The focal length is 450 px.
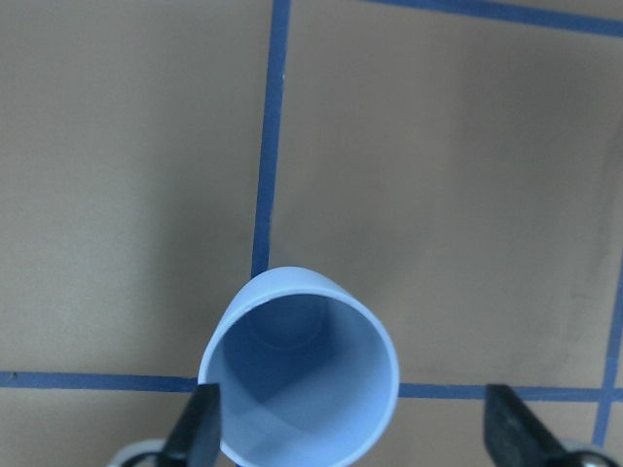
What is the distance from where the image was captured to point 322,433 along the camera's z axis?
0.21 m

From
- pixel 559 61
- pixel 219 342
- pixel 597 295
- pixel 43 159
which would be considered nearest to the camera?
pixel 219 342

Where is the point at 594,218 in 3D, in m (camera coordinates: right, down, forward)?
(0.190, -0.012, 0.306)

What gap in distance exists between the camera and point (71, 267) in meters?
0.27

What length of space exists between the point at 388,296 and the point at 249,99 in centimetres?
15.2

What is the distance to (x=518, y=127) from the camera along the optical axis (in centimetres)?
29.2

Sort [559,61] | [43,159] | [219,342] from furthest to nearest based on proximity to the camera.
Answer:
1. [559,61]
2. [43,159]
3. [219,342]

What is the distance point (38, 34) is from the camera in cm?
25.4

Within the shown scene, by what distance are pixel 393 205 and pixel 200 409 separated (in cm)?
19.4

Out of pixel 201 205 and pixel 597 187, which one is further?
pixel 597 187

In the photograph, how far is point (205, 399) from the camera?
0.13 meters

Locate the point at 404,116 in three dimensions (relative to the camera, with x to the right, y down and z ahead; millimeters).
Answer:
(57, -75, 283)

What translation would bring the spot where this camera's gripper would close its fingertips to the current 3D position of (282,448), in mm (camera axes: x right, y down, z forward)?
(-26, 36, 38)

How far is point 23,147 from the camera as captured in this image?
260 mm

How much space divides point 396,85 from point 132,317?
21.8cm

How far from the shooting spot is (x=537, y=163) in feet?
0.97

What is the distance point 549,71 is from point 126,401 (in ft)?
1.12

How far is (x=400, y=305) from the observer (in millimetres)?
298

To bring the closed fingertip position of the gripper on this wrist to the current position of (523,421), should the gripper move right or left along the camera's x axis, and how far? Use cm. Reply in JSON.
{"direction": "right", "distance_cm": 4.3}

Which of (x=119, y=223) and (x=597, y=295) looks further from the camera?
(x=597, y=295)

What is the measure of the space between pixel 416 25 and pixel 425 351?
0.21m

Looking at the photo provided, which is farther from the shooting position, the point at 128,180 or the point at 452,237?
the point at 452,237

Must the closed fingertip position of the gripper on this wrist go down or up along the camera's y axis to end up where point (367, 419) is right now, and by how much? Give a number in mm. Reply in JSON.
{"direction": "down", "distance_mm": 23}

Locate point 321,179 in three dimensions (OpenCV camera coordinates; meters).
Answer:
(0.005, -0.035, 0.282)

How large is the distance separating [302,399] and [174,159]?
0.513ft

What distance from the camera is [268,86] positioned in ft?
0.89

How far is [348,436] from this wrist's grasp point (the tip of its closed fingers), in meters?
0.05
